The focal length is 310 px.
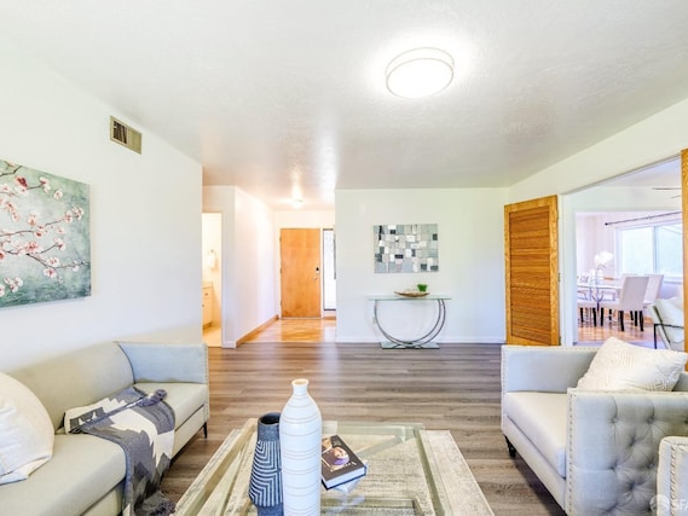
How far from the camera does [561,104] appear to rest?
87.6 inches

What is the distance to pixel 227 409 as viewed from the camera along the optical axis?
270 centimetres

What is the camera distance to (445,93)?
2.06 m

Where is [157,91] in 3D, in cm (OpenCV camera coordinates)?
(-120, -107, 201)

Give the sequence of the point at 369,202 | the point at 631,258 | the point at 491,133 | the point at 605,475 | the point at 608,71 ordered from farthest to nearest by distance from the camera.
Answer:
the point at 631,258 > the point at 369,202 > the point at 491,133 > the point at 608,71 > the point at 605,475

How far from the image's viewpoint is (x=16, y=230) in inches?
64.0

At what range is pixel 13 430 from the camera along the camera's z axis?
121 cm

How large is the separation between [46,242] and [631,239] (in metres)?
9.40

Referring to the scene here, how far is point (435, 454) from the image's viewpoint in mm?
2036

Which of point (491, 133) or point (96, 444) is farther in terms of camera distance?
point (491, 133)

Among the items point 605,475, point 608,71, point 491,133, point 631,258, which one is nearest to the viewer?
point 605,475

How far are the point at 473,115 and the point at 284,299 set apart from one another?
18.5 feet

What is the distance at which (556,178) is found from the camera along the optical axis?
3.64 metres

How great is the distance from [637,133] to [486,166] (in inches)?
54.9

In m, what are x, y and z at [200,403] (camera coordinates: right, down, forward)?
(-0.97, 0.98, 2.12)

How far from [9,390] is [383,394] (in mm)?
2565

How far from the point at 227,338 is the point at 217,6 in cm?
423

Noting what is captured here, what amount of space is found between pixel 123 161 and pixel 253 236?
10.3ft

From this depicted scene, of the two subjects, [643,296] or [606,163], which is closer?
[606,163]

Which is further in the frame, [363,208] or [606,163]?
[363,208]

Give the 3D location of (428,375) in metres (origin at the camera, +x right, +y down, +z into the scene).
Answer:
(0.95, 1.31, 3.50)

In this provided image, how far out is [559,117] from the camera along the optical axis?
244 cm

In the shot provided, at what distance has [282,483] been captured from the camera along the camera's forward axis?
3.55 feet
